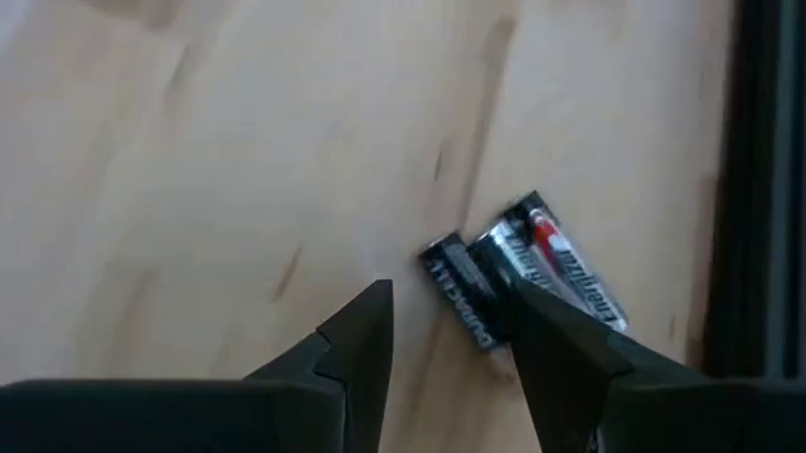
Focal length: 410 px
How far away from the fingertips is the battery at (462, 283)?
Around 0.2 inches, I'd say.
